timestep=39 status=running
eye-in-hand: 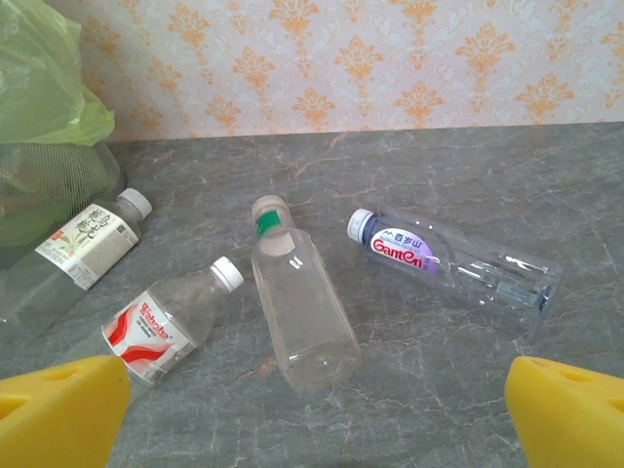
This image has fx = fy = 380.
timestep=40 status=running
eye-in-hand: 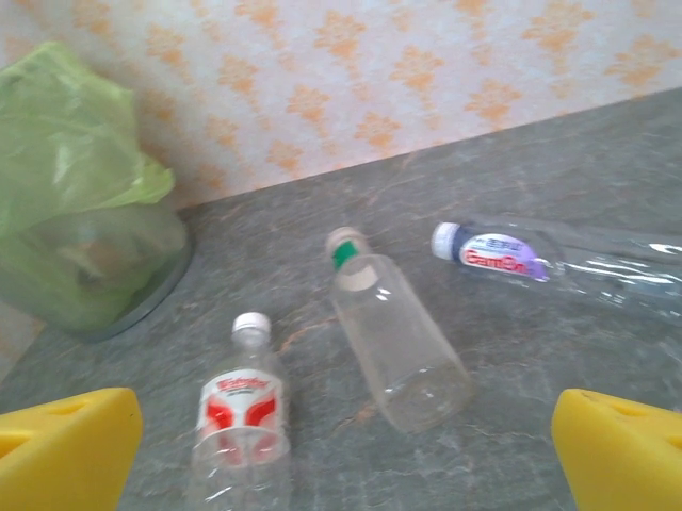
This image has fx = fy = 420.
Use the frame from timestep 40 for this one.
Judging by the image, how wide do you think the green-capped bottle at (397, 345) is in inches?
Side to side, the width of the green-capped bottle at (397, 345) is about 2.3 in.
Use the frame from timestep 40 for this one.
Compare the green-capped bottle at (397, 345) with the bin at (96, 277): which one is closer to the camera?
Of the bin at (96, 277) and the green-capped bottle at (397, 345), the one nearer the lens is the green-capped bottle.
